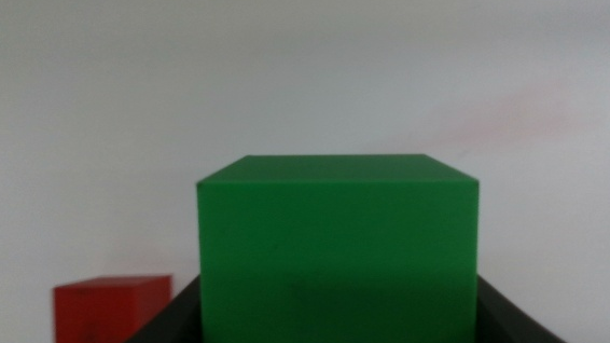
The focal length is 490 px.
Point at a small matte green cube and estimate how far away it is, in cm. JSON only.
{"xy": [338, 233], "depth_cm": 9.3}
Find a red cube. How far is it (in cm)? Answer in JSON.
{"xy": [105, 306], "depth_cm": 27.2}
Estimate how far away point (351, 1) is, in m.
0.331
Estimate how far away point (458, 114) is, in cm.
31.3
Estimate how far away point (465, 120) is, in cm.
31.2
